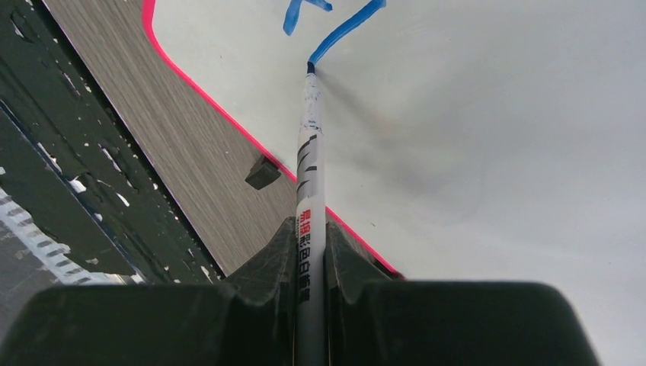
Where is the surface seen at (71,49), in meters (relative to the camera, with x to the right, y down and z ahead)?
(-0.164, -0.091, 0.216)

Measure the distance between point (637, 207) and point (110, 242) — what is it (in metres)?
0.33

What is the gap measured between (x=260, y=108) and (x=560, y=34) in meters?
0.14

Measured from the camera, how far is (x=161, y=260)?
0.29 meters

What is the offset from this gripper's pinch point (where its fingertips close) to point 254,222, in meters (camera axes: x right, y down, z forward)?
(-0.051, 0.012, 0.130)

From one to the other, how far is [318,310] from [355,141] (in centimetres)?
9.7

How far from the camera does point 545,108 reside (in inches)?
4.05

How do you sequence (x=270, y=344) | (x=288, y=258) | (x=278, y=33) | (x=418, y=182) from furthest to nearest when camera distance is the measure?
(x=418, y=182)
(x=278, y=33)
(x=288, y=258)
(x=270, y=344)

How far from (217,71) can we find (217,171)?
0.307 feet

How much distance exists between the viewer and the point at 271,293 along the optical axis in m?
0.07

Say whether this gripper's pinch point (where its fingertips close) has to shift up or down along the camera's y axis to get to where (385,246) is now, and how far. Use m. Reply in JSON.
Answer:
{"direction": "down", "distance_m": 0.027}

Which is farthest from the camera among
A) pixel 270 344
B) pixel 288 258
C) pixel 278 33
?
pixel 278 33

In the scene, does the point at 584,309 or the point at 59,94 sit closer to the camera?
the point at 584,309

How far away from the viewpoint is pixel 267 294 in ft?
0.22

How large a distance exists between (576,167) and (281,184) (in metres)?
0.20

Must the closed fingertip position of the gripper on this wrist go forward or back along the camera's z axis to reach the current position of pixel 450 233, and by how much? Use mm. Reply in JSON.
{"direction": "forward", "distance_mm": 43}

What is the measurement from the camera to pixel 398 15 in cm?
10.5

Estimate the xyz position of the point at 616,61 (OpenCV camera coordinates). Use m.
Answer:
(0.076, -0.032, 0.084)

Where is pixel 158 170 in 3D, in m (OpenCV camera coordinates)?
(-0.125, -0.013, 0.255)

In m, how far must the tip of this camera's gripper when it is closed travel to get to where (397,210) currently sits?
0.07

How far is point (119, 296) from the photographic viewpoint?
1.34 inches

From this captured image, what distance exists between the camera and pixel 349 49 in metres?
0.12

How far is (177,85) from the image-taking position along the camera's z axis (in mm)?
230

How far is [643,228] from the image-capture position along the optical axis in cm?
12.0

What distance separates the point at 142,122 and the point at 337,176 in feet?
0.49

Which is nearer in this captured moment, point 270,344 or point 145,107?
point 270,344

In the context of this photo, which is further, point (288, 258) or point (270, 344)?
point (288, 258)
